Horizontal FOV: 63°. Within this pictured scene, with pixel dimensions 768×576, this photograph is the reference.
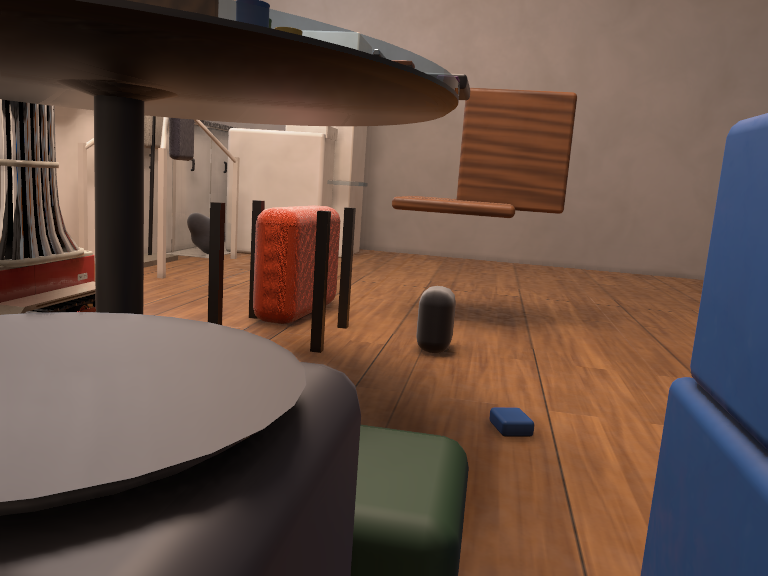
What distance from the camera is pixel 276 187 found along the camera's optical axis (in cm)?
419.5

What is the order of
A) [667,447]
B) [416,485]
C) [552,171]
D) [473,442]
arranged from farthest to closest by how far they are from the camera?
[552,171] > [473,442] > [667,447] > [416,485]

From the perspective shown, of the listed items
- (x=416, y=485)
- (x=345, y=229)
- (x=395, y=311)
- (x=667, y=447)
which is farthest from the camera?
(x=395, y=311)

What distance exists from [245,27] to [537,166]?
76.83 inches

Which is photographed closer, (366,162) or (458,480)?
(458,480)

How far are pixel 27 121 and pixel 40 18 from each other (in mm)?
1422

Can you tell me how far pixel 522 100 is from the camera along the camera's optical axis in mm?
2487

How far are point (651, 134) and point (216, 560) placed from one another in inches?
197.12

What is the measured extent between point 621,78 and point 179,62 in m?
4.366

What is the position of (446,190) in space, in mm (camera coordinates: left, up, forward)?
(-496, 774, 4936)

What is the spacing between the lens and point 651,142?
4619 mm

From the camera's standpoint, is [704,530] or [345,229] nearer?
[704,530]

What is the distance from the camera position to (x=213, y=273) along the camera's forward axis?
6.748ft

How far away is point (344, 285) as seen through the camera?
235.8 cm

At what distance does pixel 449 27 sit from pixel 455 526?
477.6cm

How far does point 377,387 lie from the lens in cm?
173.4

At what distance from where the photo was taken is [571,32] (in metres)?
4.599

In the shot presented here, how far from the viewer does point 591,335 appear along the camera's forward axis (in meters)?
2.567

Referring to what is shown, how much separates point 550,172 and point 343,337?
1.074m

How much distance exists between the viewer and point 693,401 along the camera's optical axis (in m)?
0.683

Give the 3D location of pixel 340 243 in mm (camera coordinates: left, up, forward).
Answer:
(312, 319, 4460)

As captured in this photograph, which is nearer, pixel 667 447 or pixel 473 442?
pixel 667 447

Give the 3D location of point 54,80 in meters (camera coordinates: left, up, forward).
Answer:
(0.665, 0.419, 1.255)
